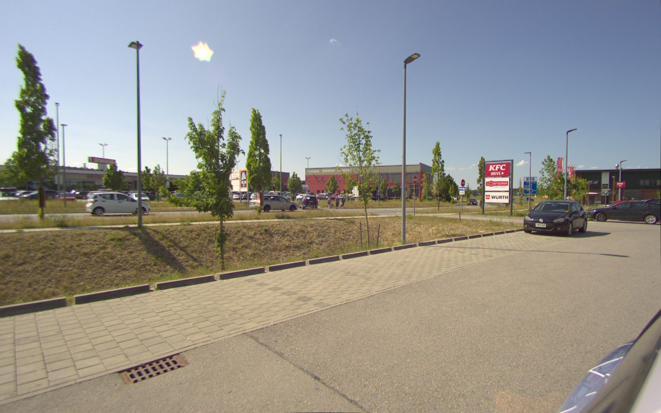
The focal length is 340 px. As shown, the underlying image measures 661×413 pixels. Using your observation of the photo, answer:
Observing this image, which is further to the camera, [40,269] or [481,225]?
[481,225]

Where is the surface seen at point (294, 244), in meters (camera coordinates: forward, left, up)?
(15.99, 1.46, -1.89)

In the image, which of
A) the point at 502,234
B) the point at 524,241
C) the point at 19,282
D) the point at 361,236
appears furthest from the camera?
the point at 361,236

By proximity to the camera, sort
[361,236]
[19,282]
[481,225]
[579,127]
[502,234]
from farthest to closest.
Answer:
[579,127] > [481,225] > [361,236] > [502,234] > [19,282]

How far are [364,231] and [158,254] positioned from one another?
1040 centimetres

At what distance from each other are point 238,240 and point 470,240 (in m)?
9.39

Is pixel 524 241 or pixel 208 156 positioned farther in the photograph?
pixel 524 241

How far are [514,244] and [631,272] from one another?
14.3 ft

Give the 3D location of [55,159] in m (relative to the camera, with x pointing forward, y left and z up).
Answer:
(15.04, 11.90, 1.80)

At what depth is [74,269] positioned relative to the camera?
10.4 metres

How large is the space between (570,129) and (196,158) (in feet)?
78.9

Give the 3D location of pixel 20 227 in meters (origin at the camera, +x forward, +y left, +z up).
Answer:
(13.58, 12.15, -0.96)

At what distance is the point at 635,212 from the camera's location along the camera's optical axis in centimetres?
2340

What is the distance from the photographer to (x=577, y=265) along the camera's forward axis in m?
7.74

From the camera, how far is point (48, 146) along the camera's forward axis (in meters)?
15.0

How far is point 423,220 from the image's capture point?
2059cm

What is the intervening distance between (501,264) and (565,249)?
13.1 ft

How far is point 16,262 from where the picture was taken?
9.91 m

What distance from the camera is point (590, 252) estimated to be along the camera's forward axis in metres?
9.71

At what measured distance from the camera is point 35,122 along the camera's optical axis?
14323mm

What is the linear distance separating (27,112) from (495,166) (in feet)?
98.9

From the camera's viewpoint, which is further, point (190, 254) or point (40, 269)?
point (190, 254)

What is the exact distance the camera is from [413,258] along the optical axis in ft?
29.1
